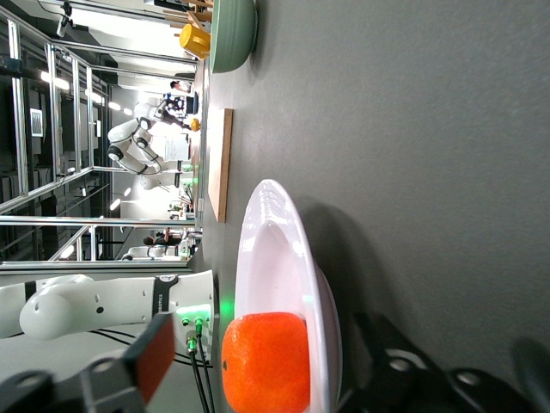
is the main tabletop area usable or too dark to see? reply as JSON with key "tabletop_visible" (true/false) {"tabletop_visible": true}
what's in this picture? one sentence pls A sideways wrist-camera view of a grey tabletop with a bright orange rounded item in a pale oval dish, a wooden board, a green bowl and a yellow mug, with white robot arms and metal framing behind.
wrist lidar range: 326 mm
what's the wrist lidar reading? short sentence The wrist lidar reads 326 mm.
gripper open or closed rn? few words open, jaws apart
camera to the plate located at 275,258 distance pls
Report lengths in millimeters. 276 mm
